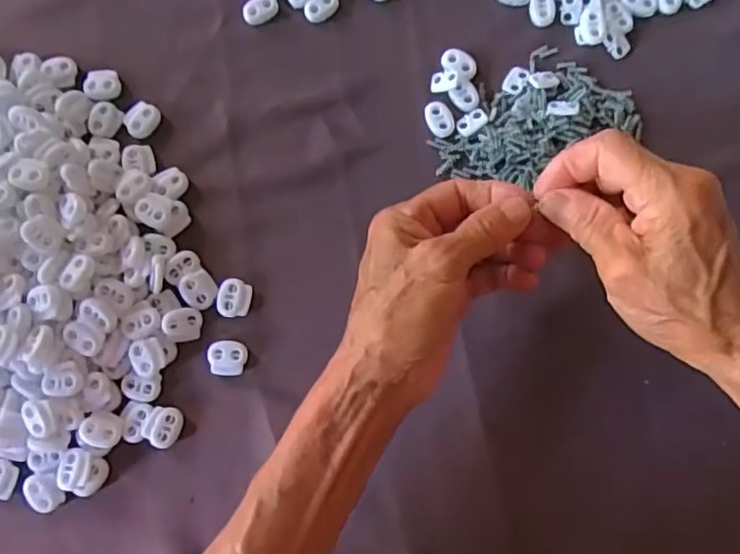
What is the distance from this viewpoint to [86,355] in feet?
1.137

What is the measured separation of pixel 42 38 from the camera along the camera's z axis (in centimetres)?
38.8

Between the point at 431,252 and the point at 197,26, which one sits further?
the point at 197,26

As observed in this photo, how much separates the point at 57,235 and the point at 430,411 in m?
0.231

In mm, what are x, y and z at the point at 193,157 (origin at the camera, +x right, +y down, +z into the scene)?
(-107, -72, 375)

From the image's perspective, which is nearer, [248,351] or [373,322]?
[373,322]

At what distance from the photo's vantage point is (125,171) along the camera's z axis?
0.367m

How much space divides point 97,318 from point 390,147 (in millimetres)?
194

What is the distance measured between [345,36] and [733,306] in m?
0.268

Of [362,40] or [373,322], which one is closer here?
[373,322]

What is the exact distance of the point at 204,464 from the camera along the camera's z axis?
13.85 inches

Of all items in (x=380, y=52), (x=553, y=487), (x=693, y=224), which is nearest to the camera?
(x=693, y=224)

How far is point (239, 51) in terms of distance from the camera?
1.260 feet

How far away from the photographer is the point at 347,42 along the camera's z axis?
38.3 cm

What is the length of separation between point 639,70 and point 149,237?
31.3 centimetres

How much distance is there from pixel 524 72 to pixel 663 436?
226 mm

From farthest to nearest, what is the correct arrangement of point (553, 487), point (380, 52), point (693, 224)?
1. point (380, 52)
2. point (553, 487)
3. point (693, 224)

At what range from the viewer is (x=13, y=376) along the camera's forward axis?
1.132 ft

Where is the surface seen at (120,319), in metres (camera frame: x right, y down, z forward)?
(-0.141, 0.024, 0.351)

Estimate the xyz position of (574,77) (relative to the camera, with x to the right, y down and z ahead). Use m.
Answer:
(0.124, -0.121, 0.369)

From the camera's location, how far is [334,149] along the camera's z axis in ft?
1.228

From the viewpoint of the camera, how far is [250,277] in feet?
1.195

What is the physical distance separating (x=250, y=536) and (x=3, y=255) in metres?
0.212
